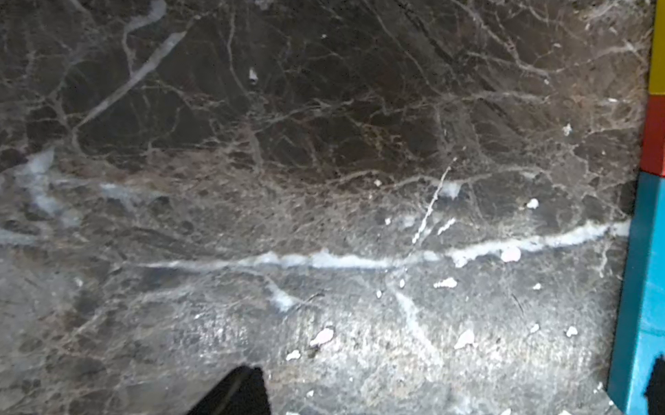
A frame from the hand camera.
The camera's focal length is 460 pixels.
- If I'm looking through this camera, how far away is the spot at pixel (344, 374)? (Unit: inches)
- 7.5 inches, roughly.
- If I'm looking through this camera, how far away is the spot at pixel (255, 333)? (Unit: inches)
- 7.4 inches, roughly.
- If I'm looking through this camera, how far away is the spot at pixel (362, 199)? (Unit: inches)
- 7.0 inches, roughly.
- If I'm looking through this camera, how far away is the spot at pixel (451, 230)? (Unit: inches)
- 7.0 inches, roughly.
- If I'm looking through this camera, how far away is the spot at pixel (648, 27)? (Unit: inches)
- 6.1 inches, roughly.
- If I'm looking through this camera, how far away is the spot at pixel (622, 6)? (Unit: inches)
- 6.1 inches, roughly.
